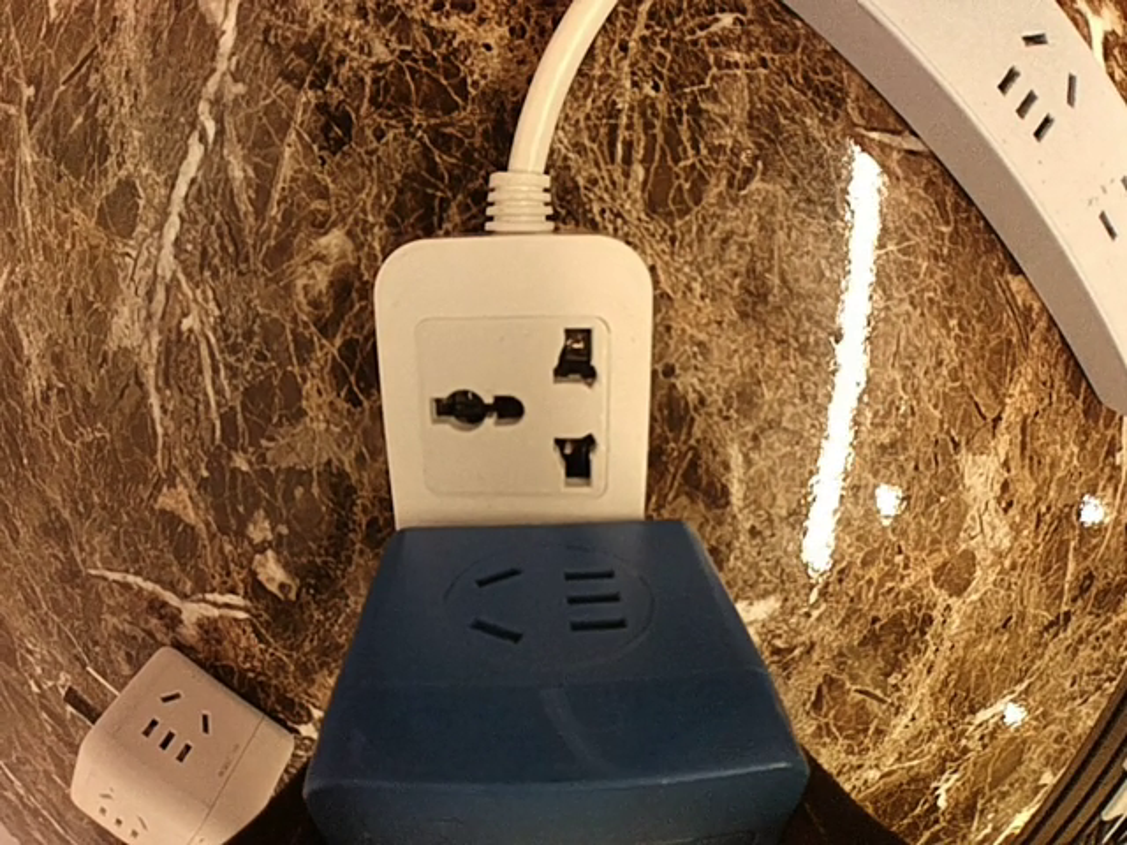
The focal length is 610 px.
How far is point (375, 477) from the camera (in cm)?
14.7
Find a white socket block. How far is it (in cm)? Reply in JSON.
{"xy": [182, 761], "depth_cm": 13.7}
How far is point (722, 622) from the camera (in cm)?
8.2
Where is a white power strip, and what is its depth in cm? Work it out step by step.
Location: (515, 338)
Edges: (512, 236), (521, 521)
Span in pixels = √((521 − 512)² + (521 − 236)²) = 285 px
Physical span ≈ 5.2 cm
Distance from the camera = focal length × physical span / span in pixels = 610 × 5.2 / 285 = 11.1 cm
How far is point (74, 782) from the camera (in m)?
0.13
